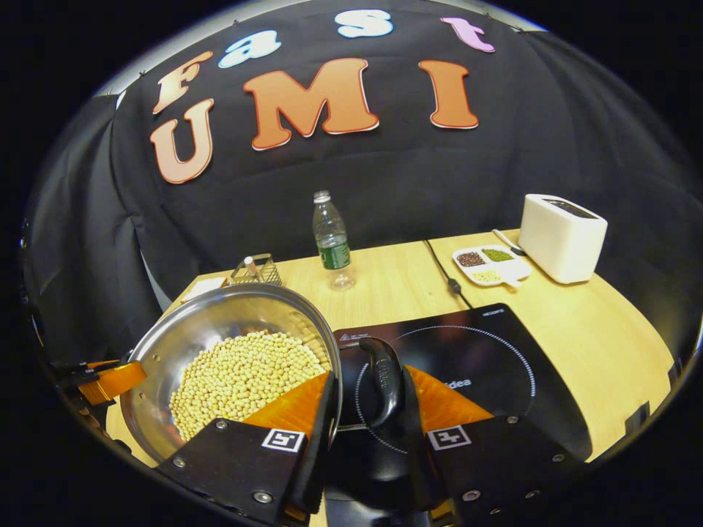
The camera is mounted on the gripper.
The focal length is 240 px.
Query: With the point at (337,395) as zero, what's the depth of the point at (417,344)? No need to be exact.
Result: About 145 mm.
